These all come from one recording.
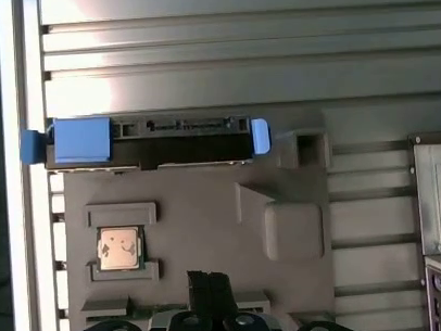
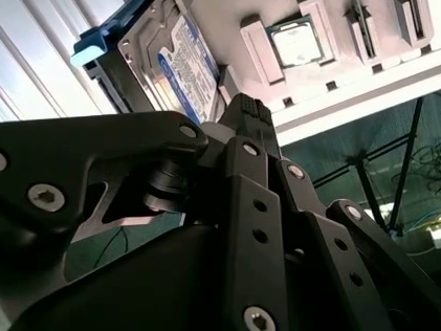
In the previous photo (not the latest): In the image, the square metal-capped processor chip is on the left.
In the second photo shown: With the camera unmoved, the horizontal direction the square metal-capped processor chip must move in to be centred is left.
